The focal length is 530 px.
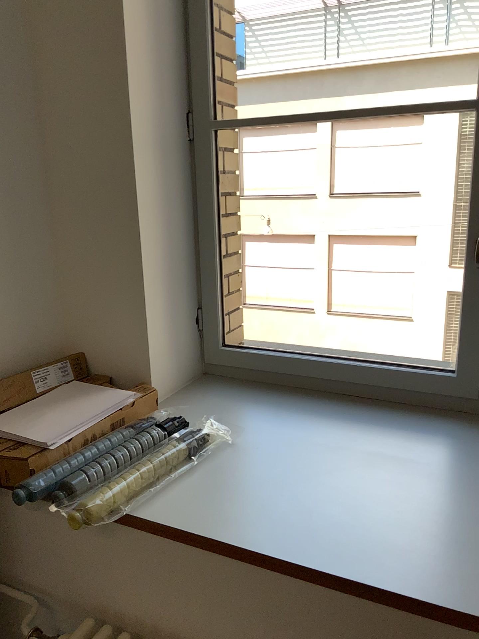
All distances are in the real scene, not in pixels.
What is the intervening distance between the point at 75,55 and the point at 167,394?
0.97 m

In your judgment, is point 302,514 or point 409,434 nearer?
point 302,514

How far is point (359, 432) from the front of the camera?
4.50 feet

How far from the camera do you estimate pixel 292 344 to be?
6.86ft

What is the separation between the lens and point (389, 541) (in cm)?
94

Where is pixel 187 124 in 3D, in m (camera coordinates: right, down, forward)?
(-0.15, -0.56, 1.60)

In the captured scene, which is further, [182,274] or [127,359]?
[182,274]

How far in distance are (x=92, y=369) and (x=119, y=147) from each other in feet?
2.17

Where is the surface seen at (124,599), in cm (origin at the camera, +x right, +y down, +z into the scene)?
(-24, 61, 113)

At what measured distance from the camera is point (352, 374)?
61.5 inches

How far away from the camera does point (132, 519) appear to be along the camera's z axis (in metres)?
1.06

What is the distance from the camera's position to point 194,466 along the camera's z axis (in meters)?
1.21

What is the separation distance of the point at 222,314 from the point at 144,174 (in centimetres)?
56

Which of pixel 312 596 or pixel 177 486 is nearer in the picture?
pixel 312 596

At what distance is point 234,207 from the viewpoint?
6.23ft

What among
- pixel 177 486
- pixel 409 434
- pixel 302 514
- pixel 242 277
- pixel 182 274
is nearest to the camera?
pixel 302 514

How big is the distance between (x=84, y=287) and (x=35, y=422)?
0.45 metres

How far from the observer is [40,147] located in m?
1.49

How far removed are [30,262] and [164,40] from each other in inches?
28.4

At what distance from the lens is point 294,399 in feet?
5.21

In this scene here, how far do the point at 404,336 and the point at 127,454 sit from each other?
1236 mm

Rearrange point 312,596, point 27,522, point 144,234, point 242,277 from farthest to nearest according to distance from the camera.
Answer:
point 242,277, point 144,234, point 27,522, point 312,596

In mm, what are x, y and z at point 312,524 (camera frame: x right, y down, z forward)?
(137, 396, 995)
